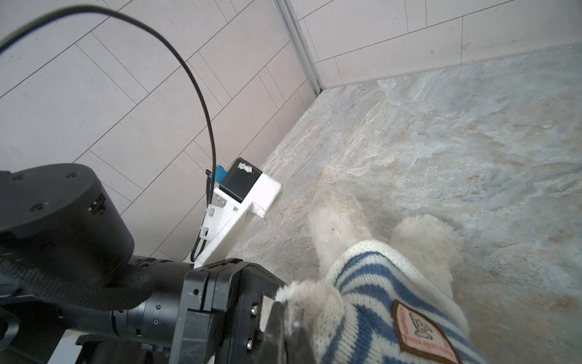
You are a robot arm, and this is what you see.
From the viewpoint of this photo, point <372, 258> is 135 millimeters away.
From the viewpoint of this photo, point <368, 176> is 376 millimeters away.
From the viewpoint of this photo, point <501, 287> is 205 millimeters away.
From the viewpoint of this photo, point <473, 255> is 231 millimeters away.
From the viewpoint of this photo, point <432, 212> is 281 millimeters away.
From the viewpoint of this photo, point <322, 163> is 469 millimeters away.
